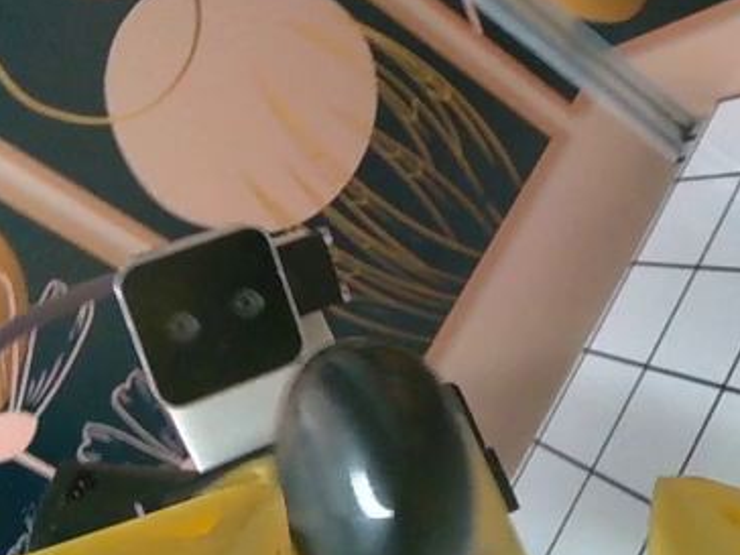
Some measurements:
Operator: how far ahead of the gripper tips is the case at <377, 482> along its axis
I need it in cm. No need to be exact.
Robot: 2 cm.
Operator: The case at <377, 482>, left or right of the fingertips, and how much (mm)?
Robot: 13 mm to the left.
